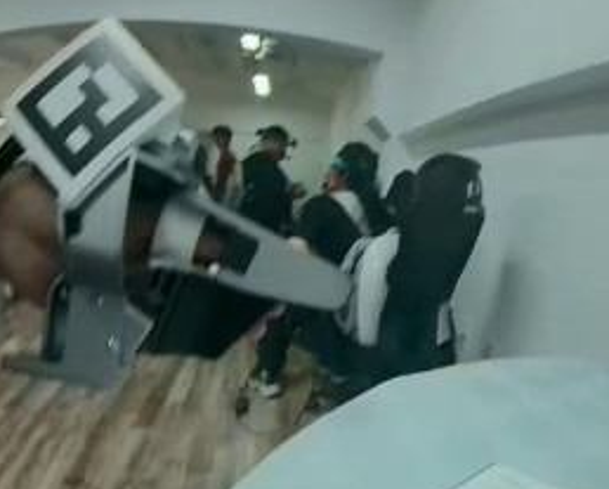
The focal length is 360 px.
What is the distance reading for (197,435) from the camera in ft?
4.62

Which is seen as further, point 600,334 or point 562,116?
point 562,116

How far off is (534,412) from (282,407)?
144.9 centimetres

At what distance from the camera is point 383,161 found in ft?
9.97

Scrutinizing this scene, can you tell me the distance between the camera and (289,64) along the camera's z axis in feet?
20.01

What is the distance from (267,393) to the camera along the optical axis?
1.75 m

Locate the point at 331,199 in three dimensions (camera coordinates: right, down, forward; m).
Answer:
(0.096, -0.165, 1.400)

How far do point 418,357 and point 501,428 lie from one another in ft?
2.93

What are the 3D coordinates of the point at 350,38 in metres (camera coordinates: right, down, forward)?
(0.232, -1.554, 2.741)

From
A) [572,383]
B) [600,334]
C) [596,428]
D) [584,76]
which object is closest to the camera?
[596,428]

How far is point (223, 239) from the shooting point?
0.592 ft

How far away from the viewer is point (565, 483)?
0.21 meters

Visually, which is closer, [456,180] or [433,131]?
[456,180]

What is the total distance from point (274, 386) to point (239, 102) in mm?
5383

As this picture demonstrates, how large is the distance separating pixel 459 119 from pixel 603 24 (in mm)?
1068

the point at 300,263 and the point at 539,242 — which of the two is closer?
the point at 300,263

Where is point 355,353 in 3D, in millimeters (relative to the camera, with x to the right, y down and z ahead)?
(164, 381, 1259)

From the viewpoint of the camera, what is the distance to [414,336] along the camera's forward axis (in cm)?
116.9

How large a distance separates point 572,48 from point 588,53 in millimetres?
89

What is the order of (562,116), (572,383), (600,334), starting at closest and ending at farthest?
1. (572,383)
2. (600,334)
3. (562,116)

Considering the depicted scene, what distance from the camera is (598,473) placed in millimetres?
209

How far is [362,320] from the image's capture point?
1207mm

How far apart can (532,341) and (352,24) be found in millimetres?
2647
